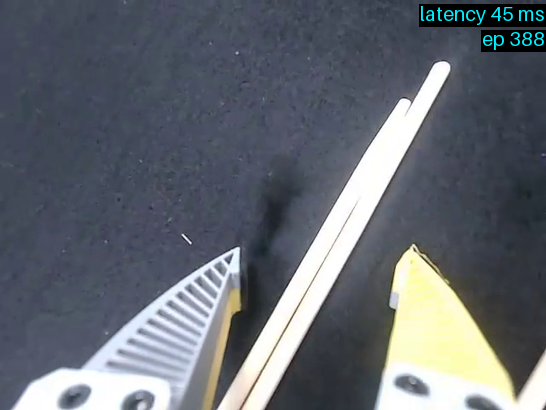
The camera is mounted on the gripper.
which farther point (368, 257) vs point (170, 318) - Point (368, 257).
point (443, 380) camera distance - 0.07 metres.
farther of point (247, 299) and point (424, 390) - Point (247, 299).
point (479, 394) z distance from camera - 0.07 metres.
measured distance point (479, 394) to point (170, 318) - 0.07 metres.
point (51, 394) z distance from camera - 0.07 metres.
